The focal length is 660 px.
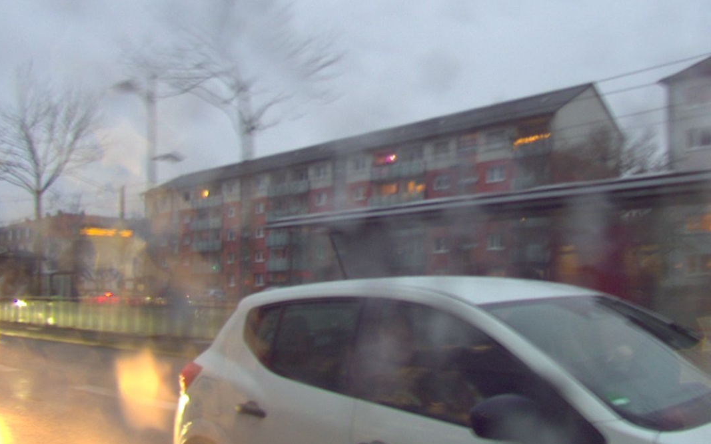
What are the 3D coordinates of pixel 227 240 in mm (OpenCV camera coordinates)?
(-14807, 2229, 80142)

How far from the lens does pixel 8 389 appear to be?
10.6m

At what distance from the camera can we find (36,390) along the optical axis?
10122 mm

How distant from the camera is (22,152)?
26588 mm

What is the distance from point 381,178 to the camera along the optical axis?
2414 inches

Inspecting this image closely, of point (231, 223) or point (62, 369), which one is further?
point (231, 223)

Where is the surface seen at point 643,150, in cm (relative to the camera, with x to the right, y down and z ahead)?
(1762, -429, 3948)

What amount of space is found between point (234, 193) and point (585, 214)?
72.7 meters

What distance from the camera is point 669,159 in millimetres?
42116

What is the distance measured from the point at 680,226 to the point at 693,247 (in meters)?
0.31

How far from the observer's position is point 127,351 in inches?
624

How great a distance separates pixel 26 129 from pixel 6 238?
41674 mm

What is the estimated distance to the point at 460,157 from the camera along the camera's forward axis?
55787 millimetres

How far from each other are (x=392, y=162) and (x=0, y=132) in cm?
3972

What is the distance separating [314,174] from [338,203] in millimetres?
4722

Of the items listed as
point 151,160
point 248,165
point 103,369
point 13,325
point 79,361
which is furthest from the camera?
point 13,325

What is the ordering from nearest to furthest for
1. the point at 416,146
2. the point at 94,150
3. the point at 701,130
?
1. the point at 94,150
2. the point at 701,130
3. the point at 416,146

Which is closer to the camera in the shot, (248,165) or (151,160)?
(248,165)

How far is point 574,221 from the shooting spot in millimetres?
8538

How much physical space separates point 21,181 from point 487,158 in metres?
36.5

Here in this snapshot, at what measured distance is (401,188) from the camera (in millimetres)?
60189

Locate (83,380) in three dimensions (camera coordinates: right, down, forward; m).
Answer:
(-4.48, 2.57, 11.40)

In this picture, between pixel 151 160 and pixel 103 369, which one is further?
pixel 151 160
